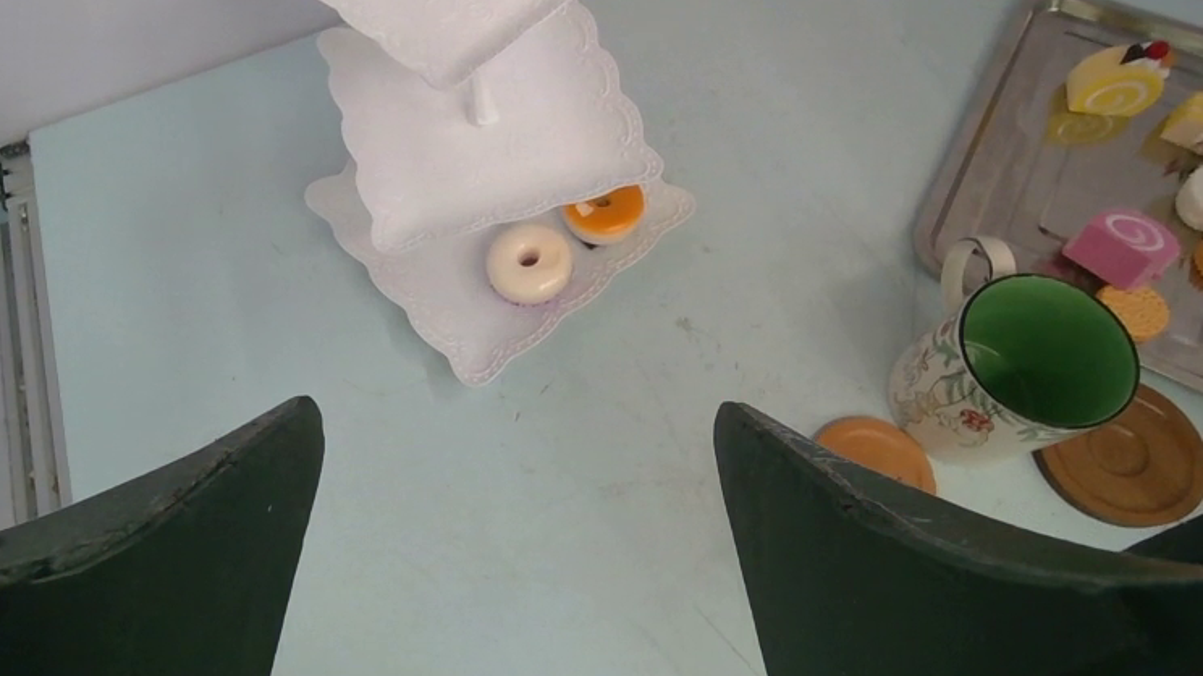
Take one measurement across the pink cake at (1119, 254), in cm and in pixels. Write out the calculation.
Actual size ≈ 5.4 cm
Opposite edges: (1104, 279), (1144, 216)
Size in pixels = √((1144 - 1104)² + (279 - 216)²) = 75 px
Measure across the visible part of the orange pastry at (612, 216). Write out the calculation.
Actual size ≈ 6.2 cm
Opposite edges: (571, 230), (644, 206)
Size in pixels = √((644 - 571)² + (230 - 206)²) = 77 px
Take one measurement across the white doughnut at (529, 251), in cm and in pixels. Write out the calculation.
Actual size ≈ 6.7 cm
Opposite edges: (487, 264), (571, 264)
Size in pixels = 571 - 487 = 84 px
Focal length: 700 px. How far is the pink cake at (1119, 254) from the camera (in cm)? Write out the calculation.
Distance = focal length · actual size / size in pixels = 700 · 5.4 / 75 = 50.4 cm
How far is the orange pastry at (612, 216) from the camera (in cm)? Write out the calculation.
Distance = focal length · actual size / size in pixels = 700 · 6.2 / 77 = 56.4 cm
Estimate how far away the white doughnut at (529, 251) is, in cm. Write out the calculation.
Distance = focal length · actual size / size in pixels = 700 · 6.7 / 84 = 55.8 cm
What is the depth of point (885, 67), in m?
0.639
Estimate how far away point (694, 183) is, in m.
0.605
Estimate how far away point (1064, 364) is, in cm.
45.8
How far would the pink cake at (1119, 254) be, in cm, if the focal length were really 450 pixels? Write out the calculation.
Distance = focal length · actual size / size in pixels = 450 · 5.4 / 75 = 32.4 cm
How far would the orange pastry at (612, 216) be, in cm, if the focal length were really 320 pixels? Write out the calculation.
Distance = focal length · actual size / size in pixels = 320 · 6.2 / 77 = 25.8 cm
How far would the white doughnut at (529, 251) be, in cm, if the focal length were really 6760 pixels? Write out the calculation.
Distance = focal length · actual size / size in pixels = 6760 · 6.7 / 84 = 539.2 cm
